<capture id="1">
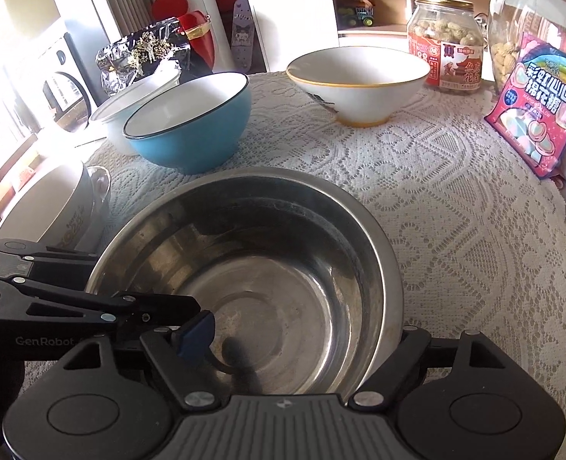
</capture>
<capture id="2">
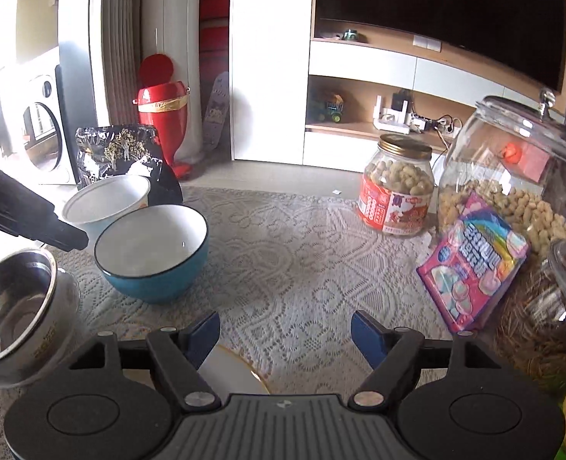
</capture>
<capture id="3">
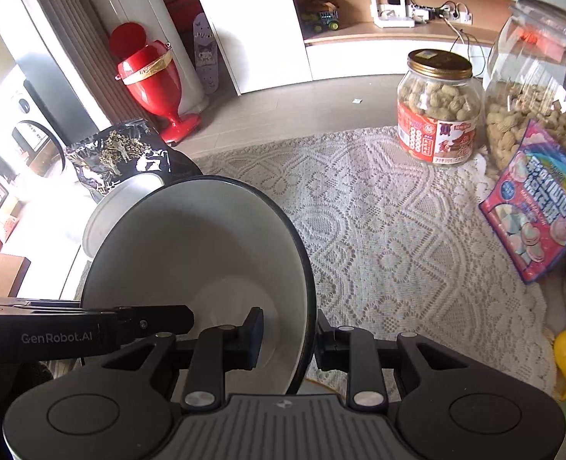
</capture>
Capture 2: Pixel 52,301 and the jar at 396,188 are 462 mm apart.
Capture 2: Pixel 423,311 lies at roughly 309 mm from the camera.
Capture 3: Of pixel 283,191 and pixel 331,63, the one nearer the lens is pixel 283,191.
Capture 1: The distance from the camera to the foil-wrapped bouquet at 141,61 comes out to 378 mm.
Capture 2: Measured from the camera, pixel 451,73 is 1226 mm away.
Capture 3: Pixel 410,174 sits 365 mm from the camera.
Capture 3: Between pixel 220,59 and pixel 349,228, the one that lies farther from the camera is pixel 220,59.
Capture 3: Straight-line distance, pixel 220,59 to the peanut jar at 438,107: 1763 mm.
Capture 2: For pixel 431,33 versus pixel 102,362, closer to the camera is pixel 102,362.
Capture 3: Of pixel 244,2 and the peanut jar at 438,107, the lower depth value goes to the peanut jar at 438,107.
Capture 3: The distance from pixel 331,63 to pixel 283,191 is 1347 mm.
